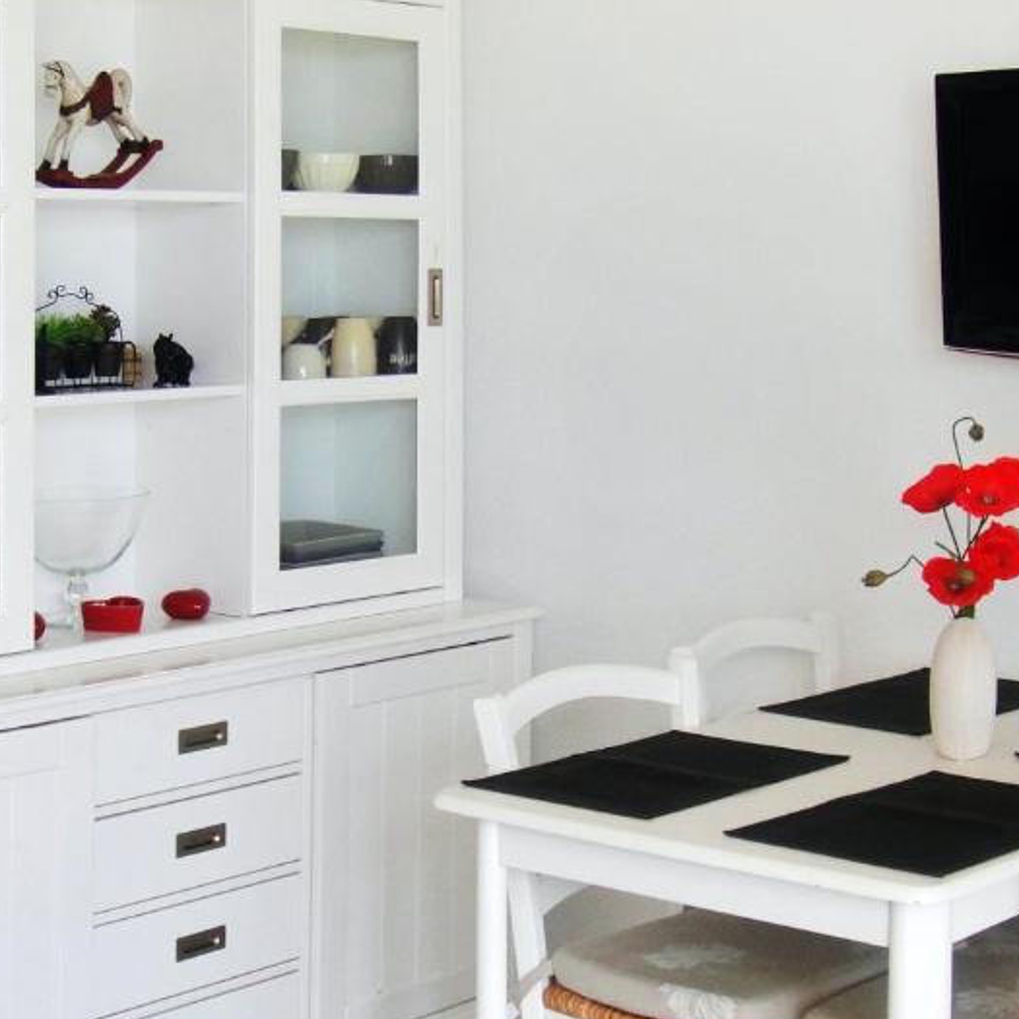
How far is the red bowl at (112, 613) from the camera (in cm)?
372.3
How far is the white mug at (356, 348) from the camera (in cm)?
403.5
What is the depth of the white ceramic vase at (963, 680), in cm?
302.0
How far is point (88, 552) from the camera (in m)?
3.783
